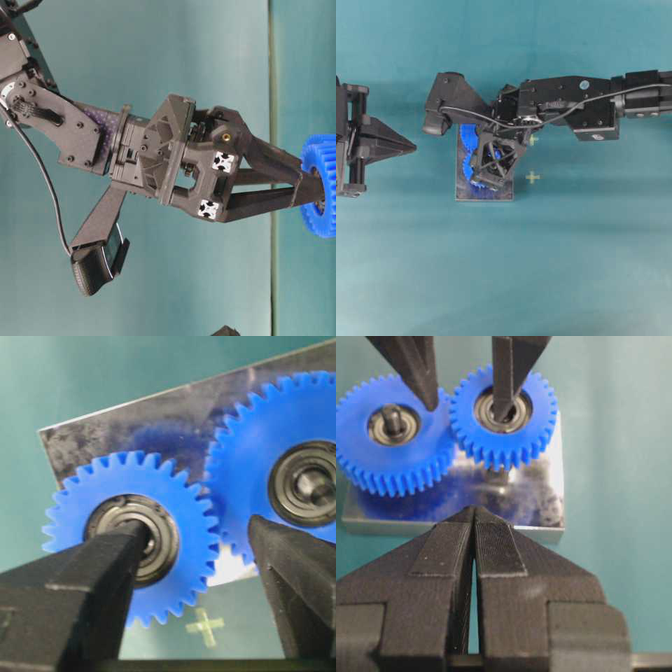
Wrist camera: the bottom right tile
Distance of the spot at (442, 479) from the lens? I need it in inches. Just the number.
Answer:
11.3
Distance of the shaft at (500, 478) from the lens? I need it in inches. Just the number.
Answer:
11.4
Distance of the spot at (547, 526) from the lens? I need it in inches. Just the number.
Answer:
10.8
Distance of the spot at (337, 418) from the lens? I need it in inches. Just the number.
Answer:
10.1
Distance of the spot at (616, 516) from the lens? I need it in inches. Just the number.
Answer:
11.9
